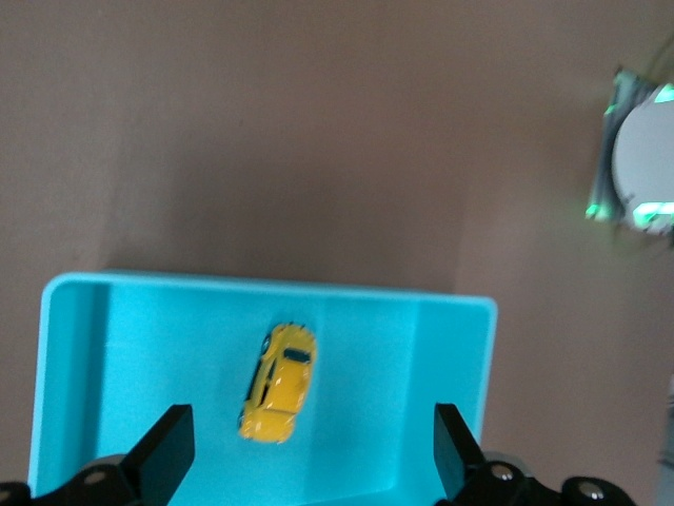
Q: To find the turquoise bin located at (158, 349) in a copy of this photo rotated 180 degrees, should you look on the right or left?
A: right
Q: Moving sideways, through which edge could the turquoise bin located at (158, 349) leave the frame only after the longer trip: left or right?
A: right
